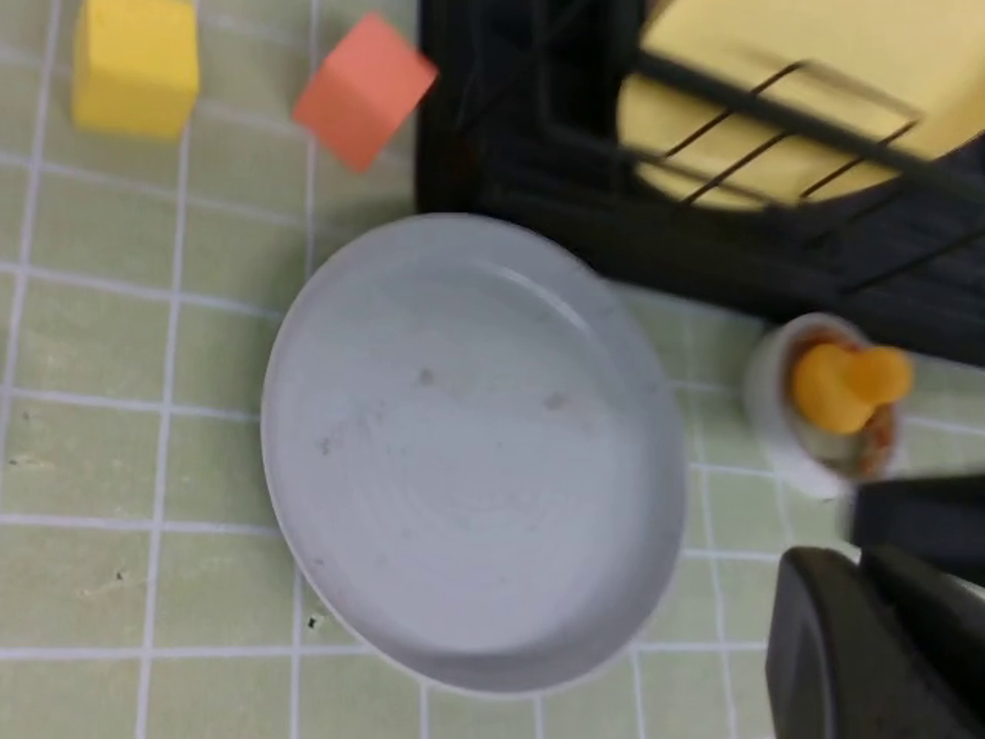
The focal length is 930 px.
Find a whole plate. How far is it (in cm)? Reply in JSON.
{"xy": [470, 448], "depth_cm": 39.8}
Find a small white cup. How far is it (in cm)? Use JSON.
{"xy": [776, 408], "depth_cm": 46.5}
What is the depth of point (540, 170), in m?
0.42
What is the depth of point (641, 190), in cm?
44.8
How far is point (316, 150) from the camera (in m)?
0.41
